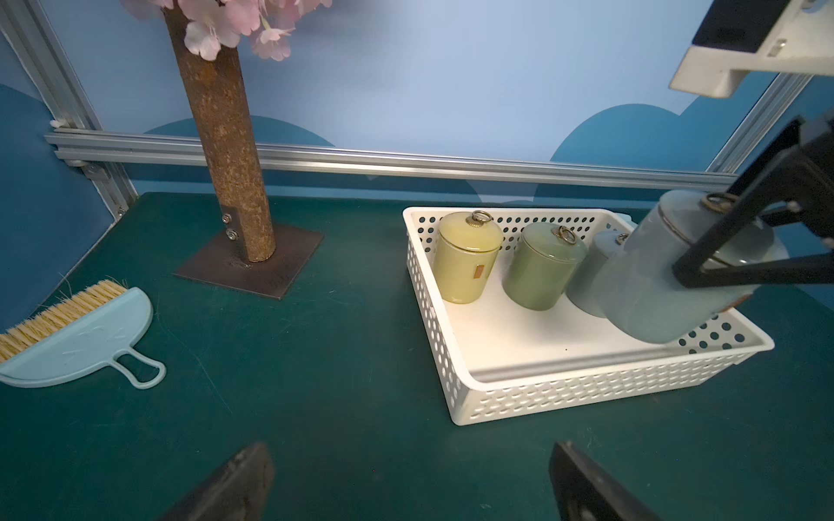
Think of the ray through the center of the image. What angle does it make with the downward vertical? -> 52 degrees.
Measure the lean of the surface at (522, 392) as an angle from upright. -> 4 degrees.
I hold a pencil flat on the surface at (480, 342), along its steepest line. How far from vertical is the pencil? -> 89 degrees.
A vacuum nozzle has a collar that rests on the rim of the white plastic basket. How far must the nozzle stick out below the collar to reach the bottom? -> 3.1 inches.
